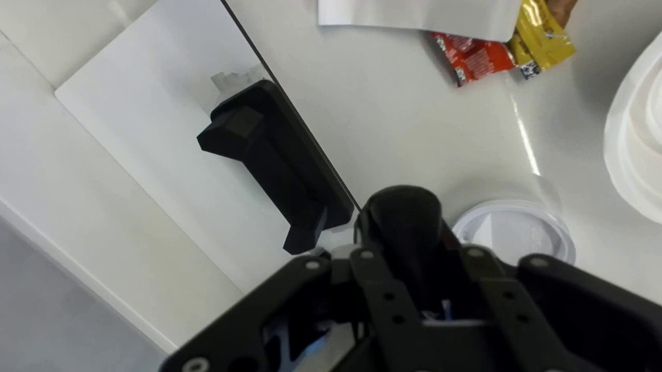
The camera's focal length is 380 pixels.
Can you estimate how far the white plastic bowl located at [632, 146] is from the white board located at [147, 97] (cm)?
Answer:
Roughly 36.0cm.
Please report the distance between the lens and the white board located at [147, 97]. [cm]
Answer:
Roughly 31.8cm.
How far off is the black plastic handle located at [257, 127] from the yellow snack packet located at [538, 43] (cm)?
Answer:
Roughly 18.8cm.
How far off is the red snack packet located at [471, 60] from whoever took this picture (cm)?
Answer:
Roughly 23.2cm.
